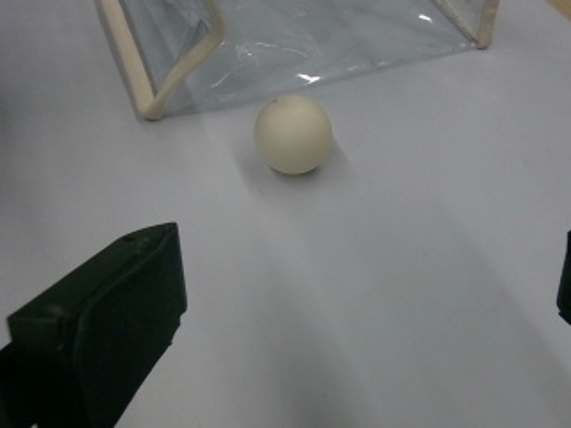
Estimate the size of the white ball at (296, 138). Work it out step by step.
Actual size ≈ 3.8 cm
Opposite edges: (264, 106), (320, 161)
Apparent size = sqrt((320 - 264)^2 + (161 - 106)^2) = 78 px
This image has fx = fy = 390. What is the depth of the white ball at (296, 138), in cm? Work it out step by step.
Depth = focal length * actual size / apparent size = 390 * 3.8 / 78 = 19.0 cm
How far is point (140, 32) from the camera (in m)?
0.26
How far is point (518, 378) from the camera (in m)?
0.17
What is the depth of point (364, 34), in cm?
28.4
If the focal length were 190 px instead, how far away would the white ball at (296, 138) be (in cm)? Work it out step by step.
Depth = focal length * actual size / apparent size = 190 * 3.8 / 78 = 9.3 cm
